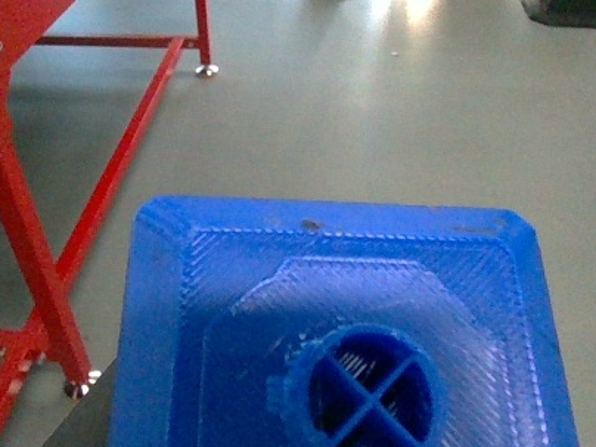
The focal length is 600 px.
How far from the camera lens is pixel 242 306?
65mm

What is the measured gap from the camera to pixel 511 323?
68mm

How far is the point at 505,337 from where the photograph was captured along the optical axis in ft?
0.222

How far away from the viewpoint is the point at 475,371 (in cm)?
6.7

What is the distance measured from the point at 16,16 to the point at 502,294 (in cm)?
91.9

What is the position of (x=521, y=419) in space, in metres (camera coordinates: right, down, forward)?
(0.023, 0.021, 0.066)

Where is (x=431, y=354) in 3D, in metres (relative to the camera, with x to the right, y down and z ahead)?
(0.014, 0.014, 0.066)

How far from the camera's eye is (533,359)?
0.067 m

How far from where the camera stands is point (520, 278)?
69 mm

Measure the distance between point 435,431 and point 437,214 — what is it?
0.080 ft

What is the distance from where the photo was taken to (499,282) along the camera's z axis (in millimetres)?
69

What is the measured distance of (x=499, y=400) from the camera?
66mm

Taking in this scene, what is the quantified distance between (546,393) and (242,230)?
37mm

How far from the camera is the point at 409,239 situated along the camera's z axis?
0.230 feet

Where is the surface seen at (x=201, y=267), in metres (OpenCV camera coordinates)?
(-0.011, 0.005, 0.065)
